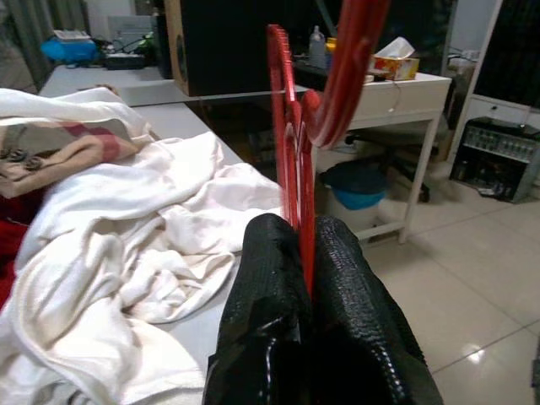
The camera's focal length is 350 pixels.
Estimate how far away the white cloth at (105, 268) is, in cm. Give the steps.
Actual size: about 12.3 cm
Endpoints: (26, 235), (199, 307)
Size in pixels = sqrt((199 - 26)^2 + (307 - 235)^2) = 187 px
Distance = focal length * actual size / size in pixels = 350 * 12.3 / 187 = 23.0 cm
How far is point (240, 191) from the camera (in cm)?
35.9
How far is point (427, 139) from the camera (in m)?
1.254
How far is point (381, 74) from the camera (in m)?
1.068
